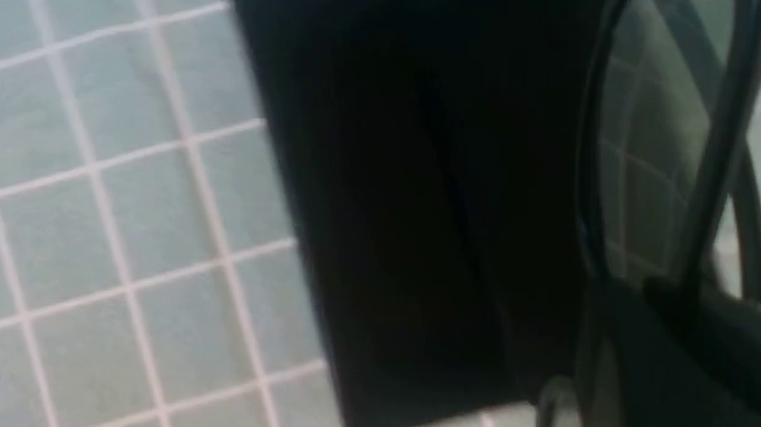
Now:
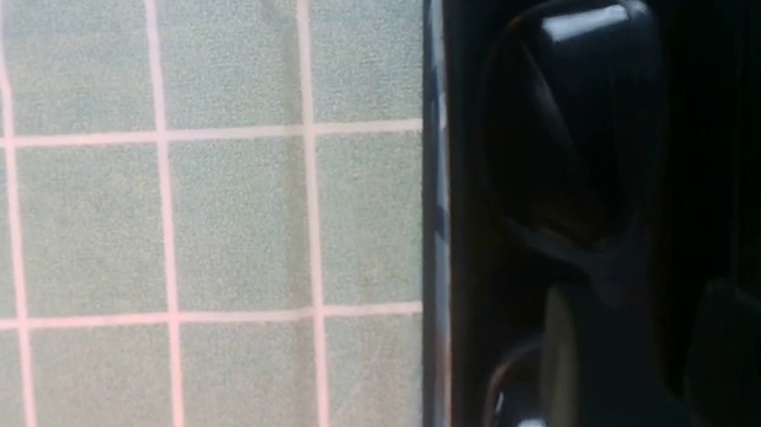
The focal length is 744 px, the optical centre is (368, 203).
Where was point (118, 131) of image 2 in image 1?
[61, 172]
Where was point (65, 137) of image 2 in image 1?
[26, 184]
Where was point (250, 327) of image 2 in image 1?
[182, 280]
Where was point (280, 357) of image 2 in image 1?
[206, 295]
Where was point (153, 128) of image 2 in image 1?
[84, 164]
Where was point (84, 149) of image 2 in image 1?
[41, 190]
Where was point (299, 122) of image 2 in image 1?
[182, 137]
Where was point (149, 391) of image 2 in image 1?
[123, 342]
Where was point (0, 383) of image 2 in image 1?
[17, 364]
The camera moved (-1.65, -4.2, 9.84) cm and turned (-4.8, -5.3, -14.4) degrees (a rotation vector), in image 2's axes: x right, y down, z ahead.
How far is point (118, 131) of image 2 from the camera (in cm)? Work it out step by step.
In image 1: (61, 172)
Lens distortion: small
Without the rotation = (61, 172) rotated by (4.8, 5.3, 14.4) degrees = (160, 46)
Disparity in y = 46 − 131 = -85 px
Pixels from centre = 46 − 203 = -157 px
Depth = (focal length × move down − pixels from centre × move ahead) ÷ disparity = (744 × (-4.2) − (-157) × 9.84) ÷ (-85) = (-3124.8 − (-1544.88)) ÷ (-85) = -1579.92 ÷ (-85) = 18.6 cm
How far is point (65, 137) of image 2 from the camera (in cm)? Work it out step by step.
In image 1: (26, 184)
Lens distortion: small
Without the rotation = (26, 184) rotated by (4.8, 5.3, 14.4) degrees = (125, 50)
Disparity in y = 50 − 137 = -87 px
Pixels from centre = 50 − 203 = -153 px
Depth = (focal length × move down − pixels from centre × move ahead) ÷ disparity = (744 × (-4.2) − (-153) × 9.84) ÷ (-87) = (-3124.8 − (-1505.52)) ÷ (-87) = -1619.28 ÷ (-87) = 18.6 cm
